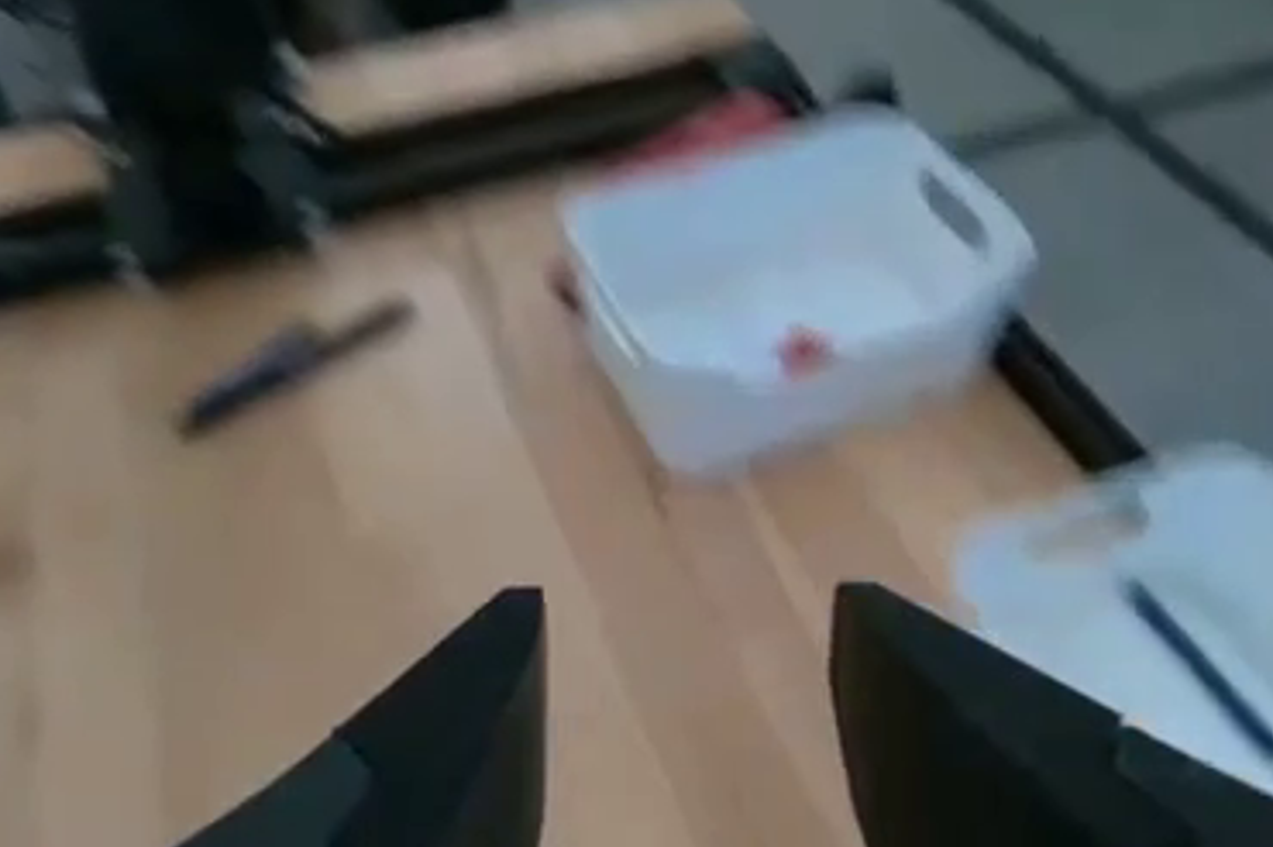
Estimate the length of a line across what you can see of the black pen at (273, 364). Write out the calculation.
True size ~ 13.3 cm
Edges: (182, 414), (398, 298)
Size in the image = sqrt((398 - 182)**2 + (414 - 298)**2) = 245 px
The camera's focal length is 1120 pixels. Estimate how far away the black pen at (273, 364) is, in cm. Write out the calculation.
Depth = focal length * true size / size in the image = 1120 * 13.3 / 245 = 60.8 cm
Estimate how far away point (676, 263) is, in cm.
60.8
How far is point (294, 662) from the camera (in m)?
0.479
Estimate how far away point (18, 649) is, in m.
0.489
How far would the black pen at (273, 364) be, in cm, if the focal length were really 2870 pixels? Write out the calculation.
Depth = focal length * true size / size in the image = 2870 * 13.3 / 245 = 155.8 cm
